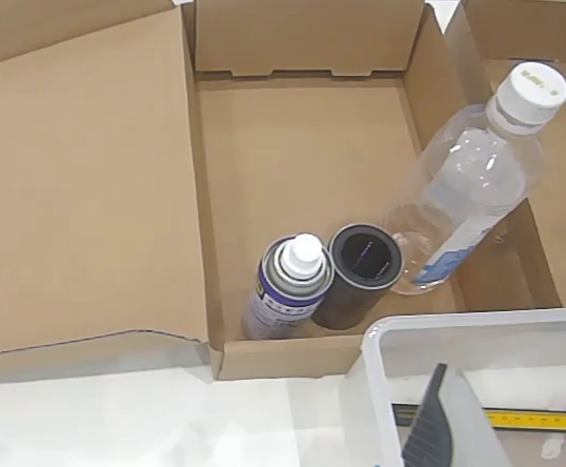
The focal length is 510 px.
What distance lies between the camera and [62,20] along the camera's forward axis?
17.71 inches

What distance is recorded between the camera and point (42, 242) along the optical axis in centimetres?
34.9

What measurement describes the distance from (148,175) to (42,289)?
114 mm

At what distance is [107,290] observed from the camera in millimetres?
325

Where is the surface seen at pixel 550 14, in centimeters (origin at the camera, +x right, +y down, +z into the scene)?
(24.3, -19.9, 55.3)

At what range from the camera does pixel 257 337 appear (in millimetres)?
359

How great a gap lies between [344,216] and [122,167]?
0.189m

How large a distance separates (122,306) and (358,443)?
188mm

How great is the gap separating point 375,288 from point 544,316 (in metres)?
0.096

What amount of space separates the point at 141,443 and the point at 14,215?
19.9 cm

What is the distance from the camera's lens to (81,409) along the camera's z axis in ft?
1.068

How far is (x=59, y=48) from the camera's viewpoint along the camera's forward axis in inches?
17.88

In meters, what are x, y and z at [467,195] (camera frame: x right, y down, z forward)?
(0.103, -0.020, 0.320)

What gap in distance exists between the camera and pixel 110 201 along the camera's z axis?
1.190ft

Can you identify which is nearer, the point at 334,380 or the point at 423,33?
the point at 334,380

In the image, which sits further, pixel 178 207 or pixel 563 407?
pixel 563 407

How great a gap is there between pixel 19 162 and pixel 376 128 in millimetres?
318

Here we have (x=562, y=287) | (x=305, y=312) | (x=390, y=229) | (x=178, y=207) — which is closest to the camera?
(x=305, y=312)

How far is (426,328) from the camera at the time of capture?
0.306 meters

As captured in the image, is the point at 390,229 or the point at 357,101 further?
the point at 357,101

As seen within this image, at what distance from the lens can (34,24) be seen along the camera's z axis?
448 millimetres

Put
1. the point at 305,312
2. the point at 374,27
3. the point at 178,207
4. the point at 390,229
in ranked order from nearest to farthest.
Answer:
the point at 305,312 < the point at 178,207 < the point at 390,229 < the point at 374,27

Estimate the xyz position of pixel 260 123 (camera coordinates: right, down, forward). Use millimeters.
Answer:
(-22, -99, 492)
